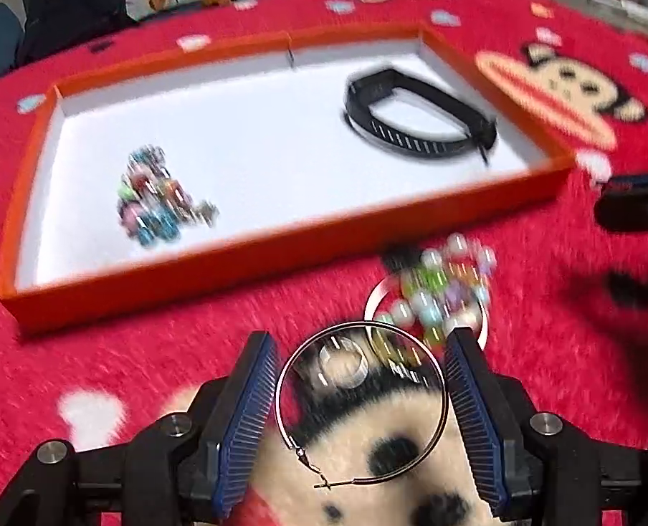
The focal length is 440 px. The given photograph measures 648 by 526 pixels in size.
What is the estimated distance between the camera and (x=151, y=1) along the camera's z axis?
127.1 cm

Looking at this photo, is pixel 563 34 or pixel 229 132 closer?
pixel 229 132

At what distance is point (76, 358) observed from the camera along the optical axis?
6.80 inches

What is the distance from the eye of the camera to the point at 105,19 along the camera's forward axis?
1070 millimetres

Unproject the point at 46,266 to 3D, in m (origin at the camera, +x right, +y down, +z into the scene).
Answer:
(-0.146, 0.005, 0.200)

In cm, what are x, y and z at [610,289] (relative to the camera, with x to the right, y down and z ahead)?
(14.5, 1.6, 19.2)

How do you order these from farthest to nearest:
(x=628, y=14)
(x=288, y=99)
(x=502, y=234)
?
1. (x=628, y=14)
2. (x=288, y=99)
3. (x=502, y=234)

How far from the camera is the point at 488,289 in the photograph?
0.197 m

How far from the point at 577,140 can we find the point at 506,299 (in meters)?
0.166

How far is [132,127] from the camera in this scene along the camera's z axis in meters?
0.271

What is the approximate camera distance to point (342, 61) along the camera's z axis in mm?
326

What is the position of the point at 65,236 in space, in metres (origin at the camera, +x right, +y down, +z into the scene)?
(-0.142, -0.012, 0.212)

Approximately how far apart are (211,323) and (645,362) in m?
0.199

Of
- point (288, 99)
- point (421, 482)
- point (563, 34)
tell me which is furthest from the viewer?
point (563, 34)

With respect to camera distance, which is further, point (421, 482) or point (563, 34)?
point (563, 34)

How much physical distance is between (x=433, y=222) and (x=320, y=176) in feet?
0.229

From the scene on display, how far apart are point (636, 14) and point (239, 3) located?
0.621 metres

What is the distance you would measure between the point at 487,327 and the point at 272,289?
0.316ft

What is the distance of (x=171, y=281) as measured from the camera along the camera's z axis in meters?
0.180

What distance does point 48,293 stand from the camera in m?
0.159

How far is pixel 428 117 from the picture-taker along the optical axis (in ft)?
0.921

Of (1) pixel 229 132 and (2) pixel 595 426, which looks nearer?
(2) pixel 595 426

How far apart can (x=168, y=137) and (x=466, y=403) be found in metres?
0.243
